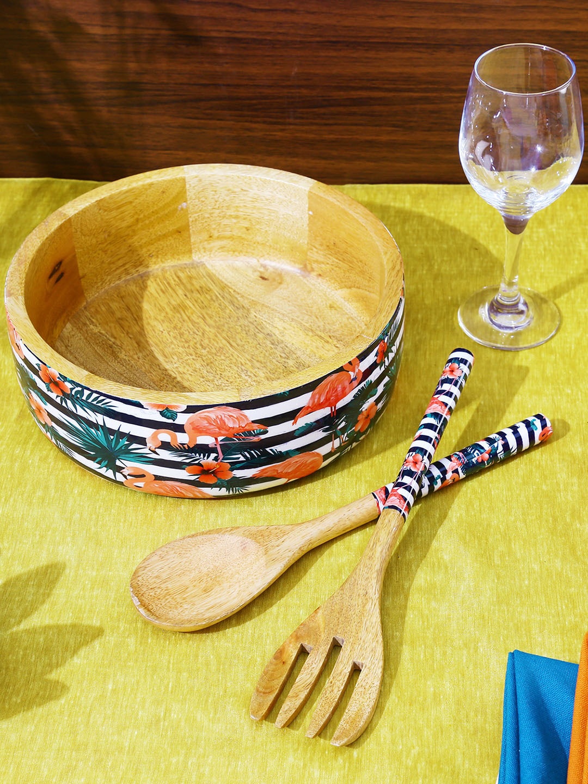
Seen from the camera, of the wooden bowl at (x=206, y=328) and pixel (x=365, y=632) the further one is the wooden bowl at (x=206, y=328).
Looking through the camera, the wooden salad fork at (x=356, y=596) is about seventy-nine centimetres away.
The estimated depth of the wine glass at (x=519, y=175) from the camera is ninety centimetres.
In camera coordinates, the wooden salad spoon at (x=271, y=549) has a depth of eighty-two centimetres.
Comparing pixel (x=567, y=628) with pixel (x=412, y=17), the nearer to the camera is pixel (x=567, y=628).
